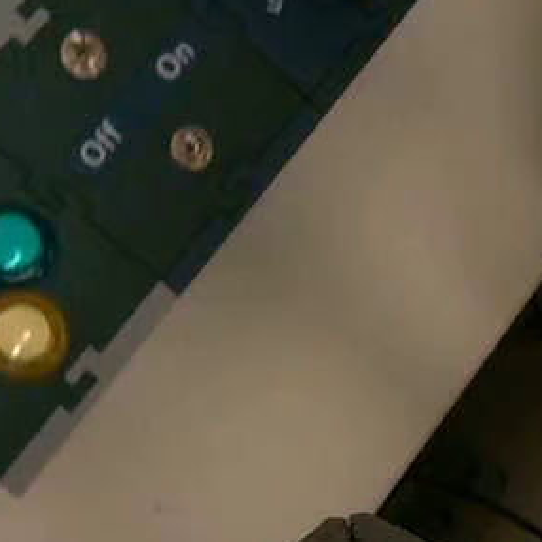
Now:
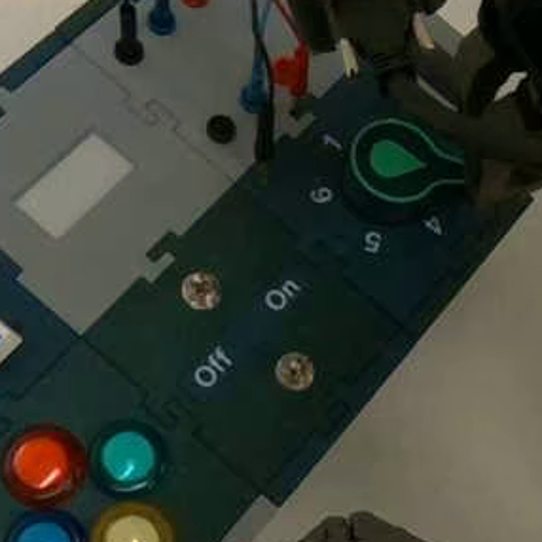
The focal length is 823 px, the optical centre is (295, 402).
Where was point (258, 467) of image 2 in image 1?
[156, 253]
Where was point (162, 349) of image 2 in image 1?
[42, 122]
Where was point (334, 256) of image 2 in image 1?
[231, 17]
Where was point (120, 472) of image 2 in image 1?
[5, 260]
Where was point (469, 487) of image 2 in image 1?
[379, 278]
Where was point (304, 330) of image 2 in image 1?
[200, 102]
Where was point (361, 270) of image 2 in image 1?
[262, 33]
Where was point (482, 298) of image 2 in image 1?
[397, 74]
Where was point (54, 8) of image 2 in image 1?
out of view
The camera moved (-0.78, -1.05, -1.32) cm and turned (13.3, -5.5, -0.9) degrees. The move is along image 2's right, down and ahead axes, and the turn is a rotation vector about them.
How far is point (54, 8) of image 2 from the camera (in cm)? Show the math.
Same point in image 1: out of view, so can't triangulate
Depth by eye ≈ 46.9 cm
